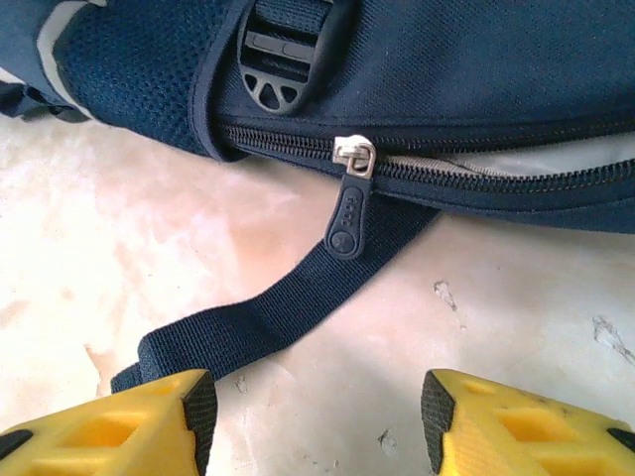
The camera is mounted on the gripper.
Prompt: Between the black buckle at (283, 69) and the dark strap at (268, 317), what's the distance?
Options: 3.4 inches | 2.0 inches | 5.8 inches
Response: 3.4 inches

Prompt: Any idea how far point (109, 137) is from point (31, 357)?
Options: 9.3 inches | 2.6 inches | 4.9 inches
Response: 4.9 inches

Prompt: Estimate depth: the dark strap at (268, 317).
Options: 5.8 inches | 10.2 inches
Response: 5.8 inches

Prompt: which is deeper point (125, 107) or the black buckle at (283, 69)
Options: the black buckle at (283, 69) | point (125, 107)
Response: point (125, 107)

